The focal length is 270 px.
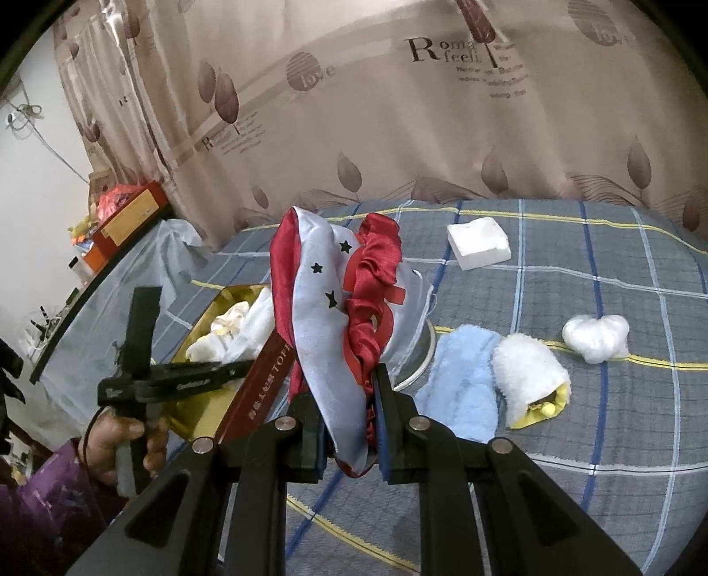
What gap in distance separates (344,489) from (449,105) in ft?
1.593

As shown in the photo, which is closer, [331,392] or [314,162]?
[331,392]

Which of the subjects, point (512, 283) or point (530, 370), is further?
point (512, 283)

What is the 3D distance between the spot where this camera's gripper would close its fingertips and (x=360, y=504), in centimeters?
13.4

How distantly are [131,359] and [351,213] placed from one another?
1.484ft

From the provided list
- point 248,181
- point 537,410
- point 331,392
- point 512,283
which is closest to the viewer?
point 331,392

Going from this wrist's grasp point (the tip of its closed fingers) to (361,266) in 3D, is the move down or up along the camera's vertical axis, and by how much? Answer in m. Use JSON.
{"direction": "up", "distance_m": 0.051}

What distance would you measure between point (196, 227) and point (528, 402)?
2.885 ft

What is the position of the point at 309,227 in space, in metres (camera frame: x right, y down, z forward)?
(-0.017, -0.029, 0.107)

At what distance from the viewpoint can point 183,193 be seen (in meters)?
0.610

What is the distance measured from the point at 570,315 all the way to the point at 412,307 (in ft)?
0.698

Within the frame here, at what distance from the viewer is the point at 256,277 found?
497mm

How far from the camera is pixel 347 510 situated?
172 mm

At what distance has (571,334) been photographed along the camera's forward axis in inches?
7.04

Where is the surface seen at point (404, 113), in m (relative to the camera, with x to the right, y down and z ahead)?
(0.082, -0.296, 0.353)

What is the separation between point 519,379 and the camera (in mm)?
162

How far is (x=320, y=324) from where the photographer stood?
92 mm

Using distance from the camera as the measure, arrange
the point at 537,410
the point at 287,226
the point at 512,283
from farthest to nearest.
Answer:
1. the point at 512,283
2. the point at 537,410
3. the point at 287,226

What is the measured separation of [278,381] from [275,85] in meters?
0.513

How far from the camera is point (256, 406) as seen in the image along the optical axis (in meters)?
0.259

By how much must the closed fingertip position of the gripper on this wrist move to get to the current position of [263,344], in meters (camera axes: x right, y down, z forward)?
(-0.102, 0.013, 0.167)

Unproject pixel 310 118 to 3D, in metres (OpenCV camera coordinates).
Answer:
(-0.078, -0.340, 0.426)

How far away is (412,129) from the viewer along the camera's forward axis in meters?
0.369

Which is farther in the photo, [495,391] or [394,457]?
[495,391]

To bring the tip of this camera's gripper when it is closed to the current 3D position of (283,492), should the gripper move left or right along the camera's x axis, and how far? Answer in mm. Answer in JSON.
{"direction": "left", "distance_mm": 18}

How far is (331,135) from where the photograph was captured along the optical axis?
1.449ft

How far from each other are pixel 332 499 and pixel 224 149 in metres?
0.736
